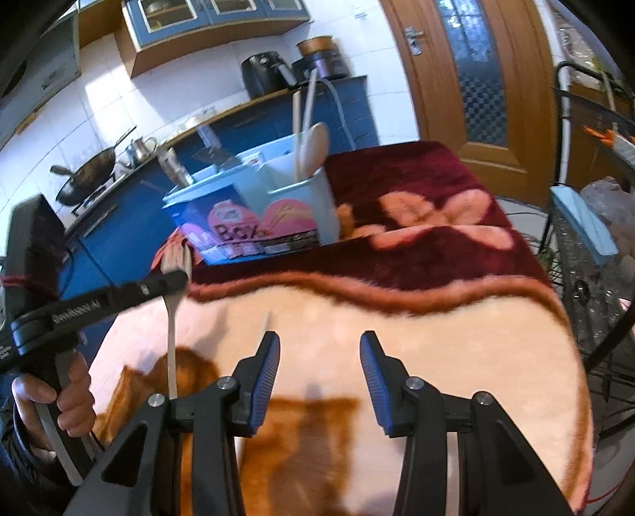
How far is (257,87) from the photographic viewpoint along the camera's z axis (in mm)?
945

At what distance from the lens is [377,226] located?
27.9 cm

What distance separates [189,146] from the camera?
646mm

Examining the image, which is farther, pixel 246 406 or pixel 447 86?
pixel 447 86

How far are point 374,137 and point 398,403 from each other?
1616mm

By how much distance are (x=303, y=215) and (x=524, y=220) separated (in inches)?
52.33

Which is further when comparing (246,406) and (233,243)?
(233,243)

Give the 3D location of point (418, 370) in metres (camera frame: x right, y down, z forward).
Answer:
(0.062, 0.059, 0.135)

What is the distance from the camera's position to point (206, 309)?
0.241m

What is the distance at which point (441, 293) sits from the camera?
6.59 inches

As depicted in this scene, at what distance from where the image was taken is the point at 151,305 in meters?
0.292

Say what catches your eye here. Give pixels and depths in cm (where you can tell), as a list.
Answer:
- wooden door (468,75)
- blue kitchen counter (130,206): 57.1 cm

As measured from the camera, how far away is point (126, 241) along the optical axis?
589 millimetres

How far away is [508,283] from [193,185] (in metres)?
0.299

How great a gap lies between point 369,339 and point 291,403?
0.078 meters

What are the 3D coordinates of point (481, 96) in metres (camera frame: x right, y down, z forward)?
(0.835, -0.919, 0.775)

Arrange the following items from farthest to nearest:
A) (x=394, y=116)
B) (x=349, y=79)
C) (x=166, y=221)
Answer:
(x=394, y=116), (x=349, y=79), (x=166, y=221)

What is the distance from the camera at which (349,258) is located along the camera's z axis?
226 millimetres
